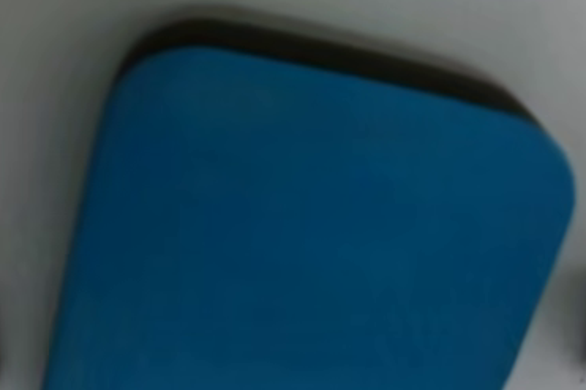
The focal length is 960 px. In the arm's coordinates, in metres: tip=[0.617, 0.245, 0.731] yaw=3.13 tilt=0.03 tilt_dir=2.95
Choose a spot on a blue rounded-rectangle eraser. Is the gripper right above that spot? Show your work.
Blue rounded-rectangle eraser: at (319, 231)
Where the gripper would land: (286, 316)
Error right in the image ≈ 0.004 m
Error up in the image ≈ 0.019 m
Image right, in the arm's axes = (cos(yaw), sin(yaw)) = (cos(3.13), sin(3.13)) = (-1.000, 0.012)
Image up, in the arm's axes = (-sin(yaw), cos(yaw)) = (-0.012, -1.000)
Move = error right · image right + error up · image up = 0.004 · (-1.000, 0.012) + 0.019 · (-0.012, -1.000) = (-0.004, -0.019) m
New position = tip + move = (0.617, 0.245) + (-0.004, -0.019) = (0.613, 0.226) m
Distance to move = √((-0.004)² + (-0.019)²) = 0.019 m
Lined up (within 0.02 m)? 0.019 < 0.02, so yes
